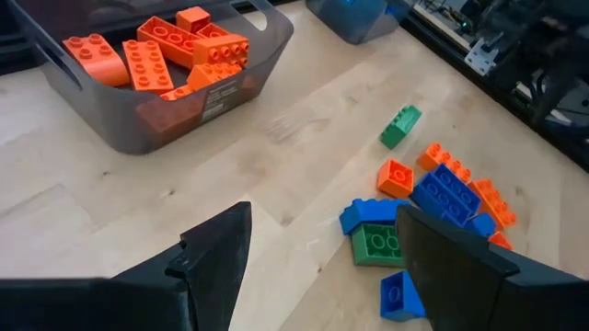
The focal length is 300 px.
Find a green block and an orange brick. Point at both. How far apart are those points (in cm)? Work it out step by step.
Green block: pixel (375, 242), depth ≈ 27.3 cm
Orange brick: pixel (90, 50), depth ≈ 26.1 cm
Offset across the image ≈ 30.7 cm
Depth offset = 27.3 − 26.1 = 1.2 cm
Distance = √(offset across the image² + depth offset²) = √(30.7² + 1.2²) = 30.7 cm
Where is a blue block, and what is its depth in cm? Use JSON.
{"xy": [401, 306], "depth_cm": 23.3}
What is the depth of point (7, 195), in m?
0.201
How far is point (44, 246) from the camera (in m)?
0.192
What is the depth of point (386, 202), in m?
0.282
